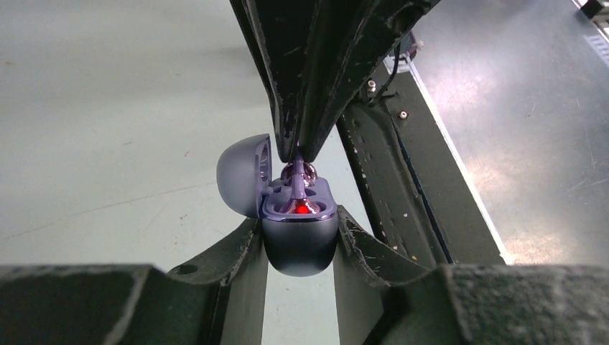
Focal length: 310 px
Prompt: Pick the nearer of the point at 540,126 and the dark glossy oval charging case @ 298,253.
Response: the dark glossy oval charging case @ 298,253

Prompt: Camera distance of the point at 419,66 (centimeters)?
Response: 43.2 cm

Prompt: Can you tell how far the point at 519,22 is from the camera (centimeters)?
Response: 50.8 cm

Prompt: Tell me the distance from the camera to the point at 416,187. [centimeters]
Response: 34.8 cm

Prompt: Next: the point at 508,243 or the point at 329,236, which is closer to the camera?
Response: the point at 329,236

